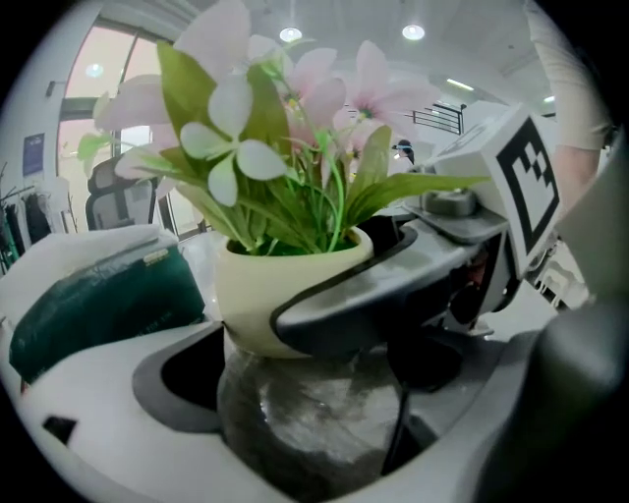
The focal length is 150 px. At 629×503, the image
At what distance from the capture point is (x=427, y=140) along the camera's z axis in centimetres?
262.9

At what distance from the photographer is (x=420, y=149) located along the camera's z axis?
113.13 inches
